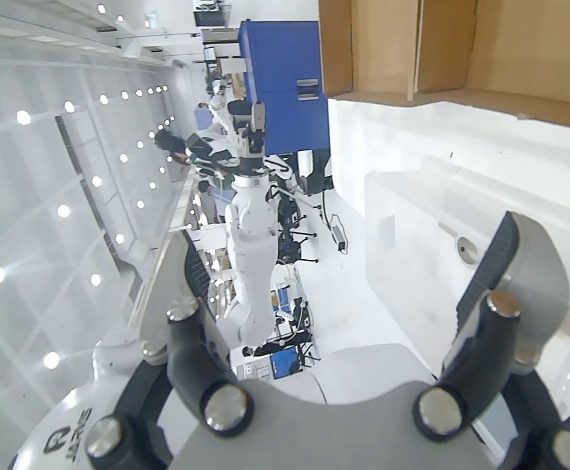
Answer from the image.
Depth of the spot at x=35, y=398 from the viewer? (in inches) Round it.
155 inches

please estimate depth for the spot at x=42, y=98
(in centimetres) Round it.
475 centimetres

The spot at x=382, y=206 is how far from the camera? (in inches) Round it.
16 inches

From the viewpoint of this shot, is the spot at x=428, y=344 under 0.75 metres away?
yes

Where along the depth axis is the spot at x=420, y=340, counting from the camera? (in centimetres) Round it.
36 centimetres

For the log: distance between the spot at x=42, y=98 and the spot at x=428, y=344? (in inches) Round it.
253 inches

